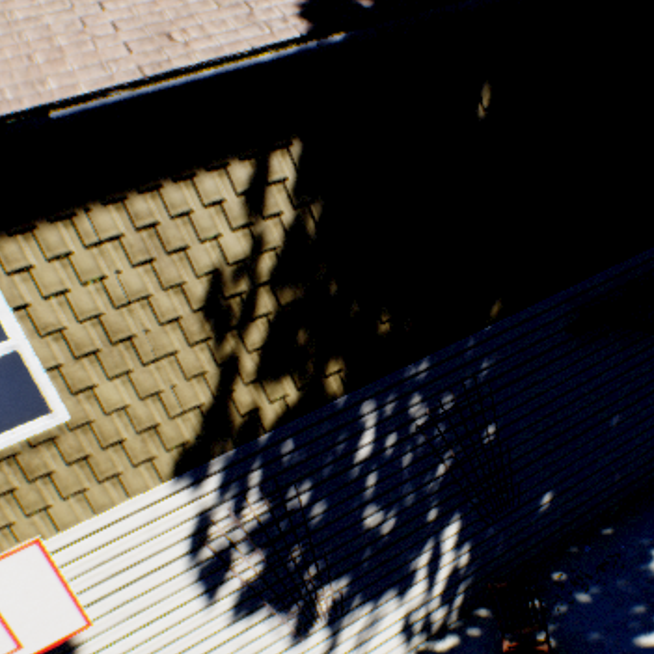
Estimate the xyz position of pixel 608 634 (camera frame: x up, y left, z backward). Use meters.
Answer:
(-3.54, -3.24, -6.39)

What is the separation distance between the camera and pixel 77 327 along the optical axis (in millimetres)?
5678

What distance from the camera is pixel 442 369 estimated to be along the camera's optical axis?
22.4 feet

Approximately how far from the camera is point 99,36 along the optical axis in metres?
5.74

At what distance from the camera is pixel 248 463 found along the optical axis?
6.33m

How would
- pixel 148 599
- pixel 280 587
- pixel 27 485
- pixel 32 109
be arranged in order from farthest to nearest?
1. pixel 280 587
2. pixel 148 599
3. pixel 27 485
4. pixel 32 109

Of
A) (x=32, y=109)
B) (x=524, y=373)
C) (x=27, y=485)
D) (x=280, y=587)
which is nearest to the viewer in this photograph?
(x=32, y=109)

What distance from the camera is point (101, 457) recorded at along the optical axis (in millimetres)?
5907

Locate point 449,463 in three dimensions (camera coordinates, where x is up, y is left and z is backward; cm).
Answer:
(-167, -152, -706)

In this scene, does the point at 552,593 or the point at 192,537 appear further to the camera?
the point at 552,593

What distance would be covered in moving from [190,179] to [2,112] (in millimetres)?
1478

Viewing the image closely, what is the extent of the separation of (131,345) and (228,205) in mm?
1593

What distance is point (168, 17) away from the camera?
5892 mm

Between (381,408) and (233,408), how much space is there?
1.62 m

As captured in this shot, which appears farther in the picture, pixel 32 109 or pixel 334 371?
pixel 334 371

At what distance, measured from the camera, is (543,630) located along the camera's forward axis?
268 inches

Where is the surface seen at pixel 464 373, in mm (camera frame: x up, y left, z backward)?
(-570, -1672, -6924)

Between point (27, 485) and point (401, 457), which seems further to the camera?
point (401, 457)

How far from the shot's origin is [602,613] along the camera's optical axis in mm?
6668

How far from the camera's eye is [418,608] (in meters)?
7.25

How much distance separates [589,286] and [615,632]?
13.5ft

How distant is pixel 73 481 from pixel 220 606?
206 centimetres

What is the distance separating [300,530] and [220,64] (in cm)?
474
